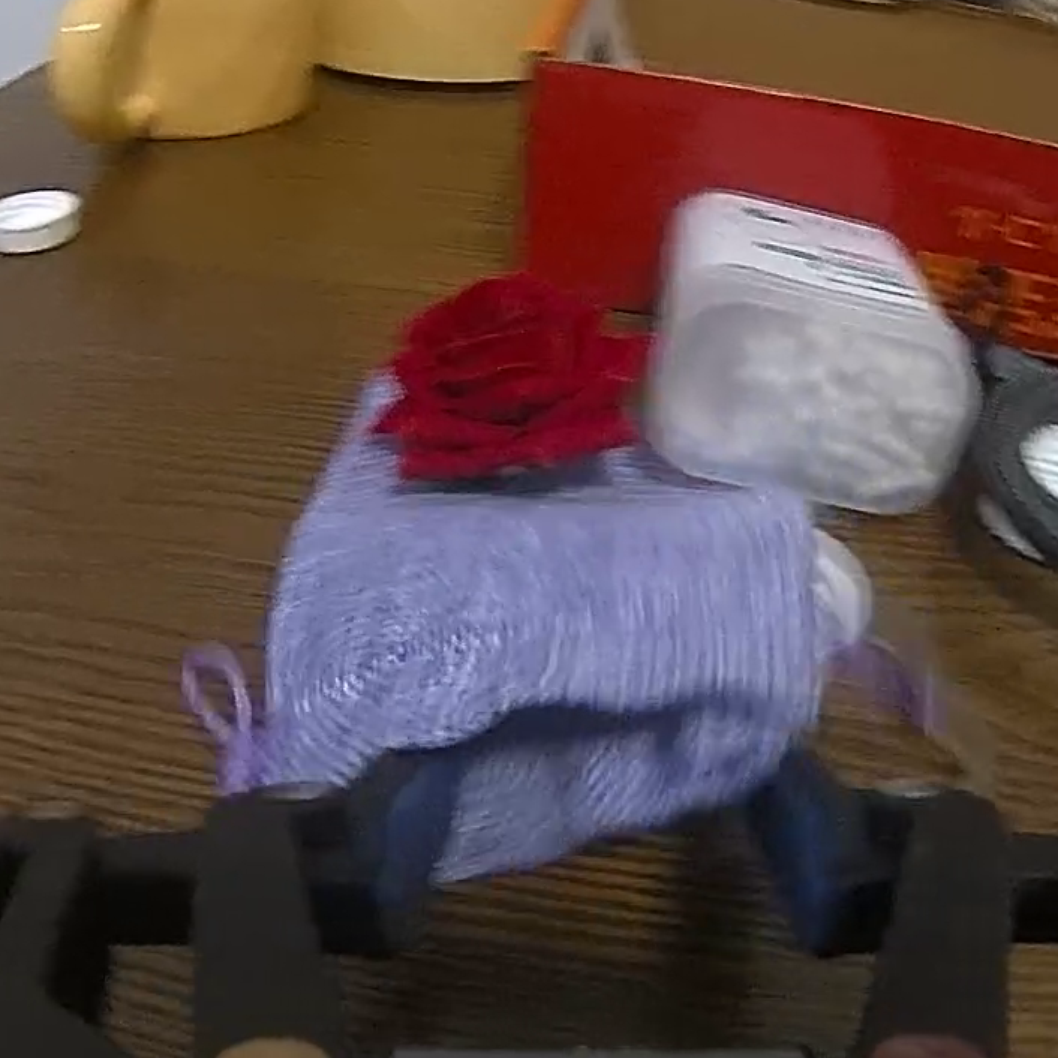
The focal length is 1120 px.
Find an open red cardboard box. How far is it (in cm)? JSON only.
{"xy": [988, 201], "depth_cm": 28.3}
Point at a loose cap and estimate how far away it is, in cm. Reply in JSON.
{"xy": [32, 219], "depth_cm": 31.5}
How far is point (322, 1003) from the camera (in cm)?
6.7
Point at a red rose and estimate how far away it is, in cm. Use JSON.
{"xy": [508, 381], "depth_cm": 22.5}
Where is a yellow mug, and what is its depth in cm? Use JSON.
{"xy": [194, 44], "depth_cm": 38.2}
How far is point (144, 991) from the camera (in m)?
0.136
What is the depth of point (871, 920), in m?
0.096
